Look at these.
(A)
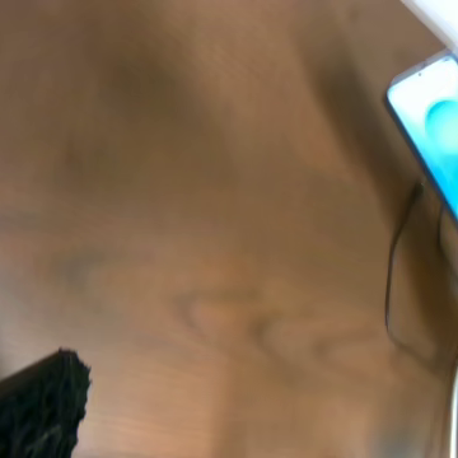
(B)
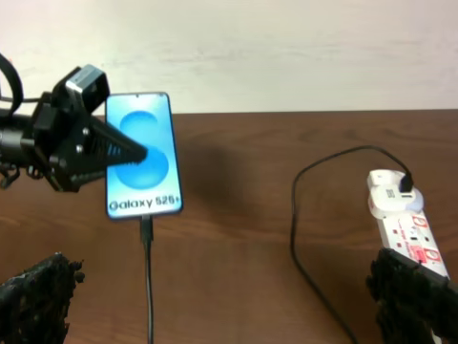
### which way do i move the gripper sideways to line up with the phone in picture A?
Right.

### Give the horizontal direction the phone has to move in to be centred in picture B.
Right.

